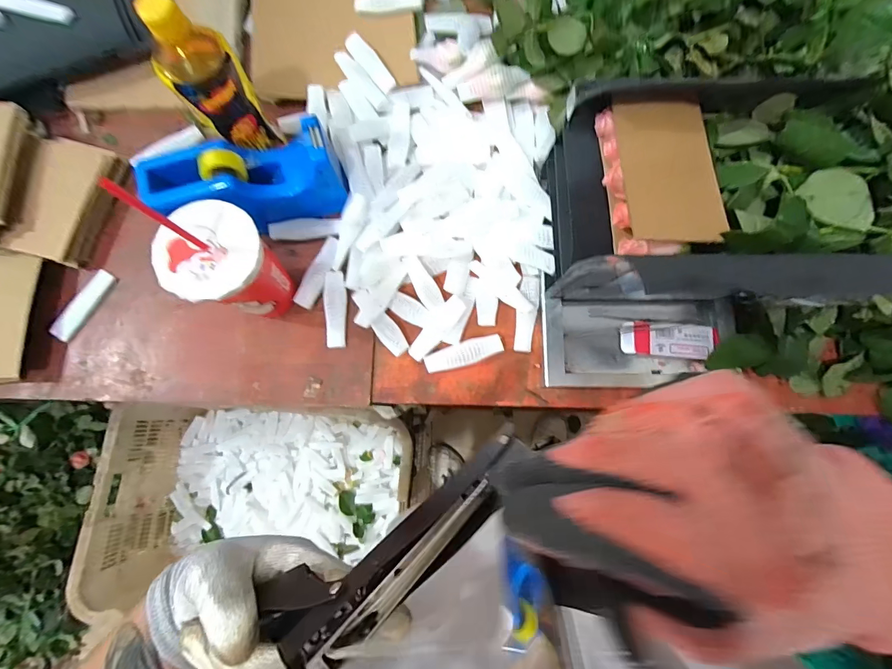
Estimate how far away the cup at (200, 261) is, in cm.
37.5
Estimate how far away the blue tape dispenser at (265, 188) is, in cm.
43.9
